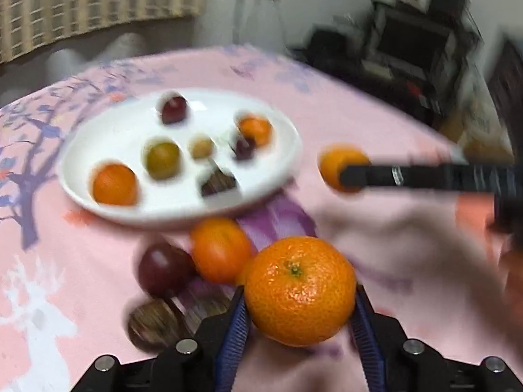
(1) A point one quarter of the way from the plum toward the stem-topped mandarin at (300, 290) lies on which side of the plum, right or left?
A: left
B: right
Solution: B
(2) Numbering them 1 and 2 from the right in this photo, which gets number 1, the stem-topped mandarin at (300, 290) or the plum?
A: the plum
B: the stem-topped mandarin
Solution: B
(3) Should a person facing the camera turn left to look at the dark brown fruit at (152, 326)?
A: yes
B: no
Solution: B
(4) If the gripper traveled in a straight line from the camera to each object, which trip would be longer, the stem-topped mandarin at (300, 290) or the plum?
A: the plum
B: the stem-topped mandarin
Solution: A
